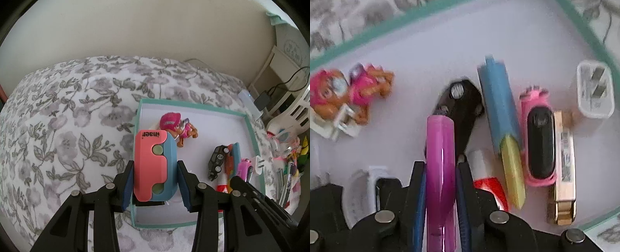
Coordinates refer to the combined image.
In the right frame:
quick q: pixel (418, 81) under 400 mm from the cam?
yes

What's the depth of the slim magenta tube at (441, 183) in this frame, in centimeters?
11.0 cm or so.

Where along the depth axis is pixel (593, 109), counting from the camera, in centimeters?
The depth is 15.0 cm.

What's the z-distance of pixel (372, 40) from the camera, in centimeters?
Around 24.3 cm.

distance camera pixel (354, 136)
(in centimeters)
It's 21.9 cm away.

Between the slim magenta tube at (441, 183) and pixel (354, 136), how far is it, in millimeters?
Around 144 mm, point to point.

